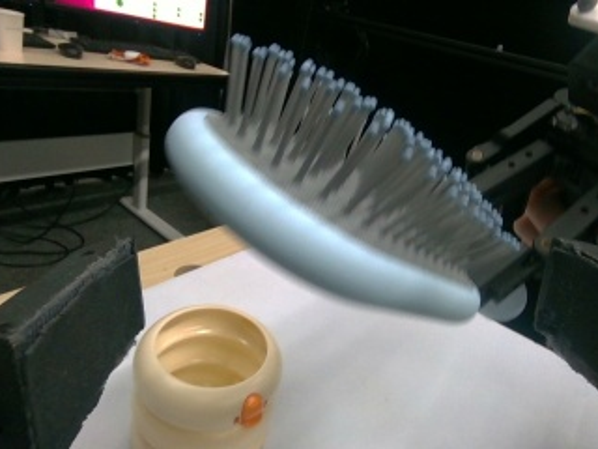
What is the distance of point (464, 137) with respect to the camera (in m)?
1.247

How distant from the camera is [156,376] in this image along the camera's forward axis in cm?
25.5

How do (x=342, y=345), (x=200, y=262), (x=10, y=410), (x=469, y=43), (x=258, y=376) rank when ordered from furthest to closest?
(x=469, y=43)
(x=200, y=262)
(x=342, y=345)
(x=258, y=376)
(x=10, y=410)

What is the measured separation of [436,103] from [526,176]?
1192 mm

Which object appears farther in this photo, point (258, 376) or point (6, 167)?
point (6, 167)

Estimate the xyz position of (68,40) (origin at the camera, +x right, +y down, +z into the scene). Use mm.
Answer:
(-747, -597, 1312)

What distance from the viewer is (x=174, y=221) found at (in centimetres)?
191.6

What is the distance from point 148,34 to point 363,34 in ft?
2.756

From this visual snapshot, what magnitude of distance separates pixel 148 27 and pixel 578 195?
68.32 inches

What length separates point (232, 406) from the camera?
0.253 m

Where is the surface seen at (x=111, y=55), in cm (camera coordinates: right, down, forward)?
(-58.4, -52.7, 126.2)

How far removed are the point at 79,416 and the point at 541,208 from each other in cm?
22.4

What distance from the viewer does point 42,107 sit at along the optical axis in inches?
58.78

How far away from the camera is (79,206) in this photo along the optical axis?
72.76 inches

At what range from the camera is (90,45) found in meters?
1.308

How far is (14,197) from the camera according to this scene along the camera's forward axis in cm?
179.5

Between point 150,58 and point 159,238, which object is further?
point 159,238
